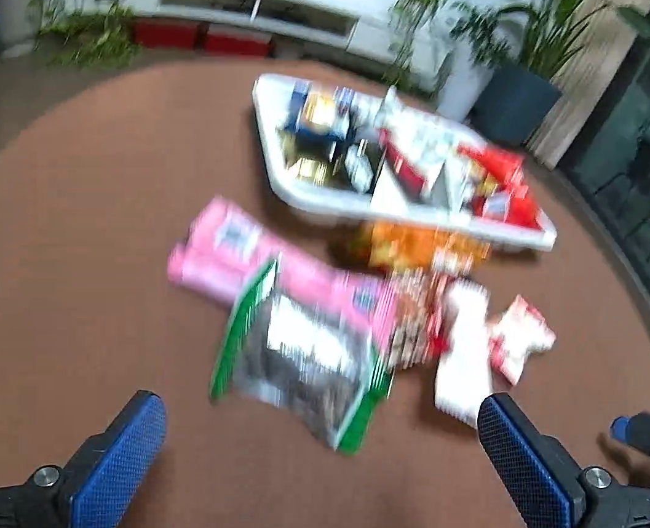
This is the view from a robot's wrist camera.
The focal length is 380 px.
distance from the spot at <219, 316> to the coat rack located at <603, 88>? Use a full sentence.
I don't see the coat rack anywhere in the frame.
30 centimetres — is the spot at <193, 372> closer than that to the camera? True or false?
true
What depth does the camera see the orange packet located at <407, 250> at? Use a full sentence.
From the lens, the orange packet located at <407, 250> is about 24.5 centimetres away.
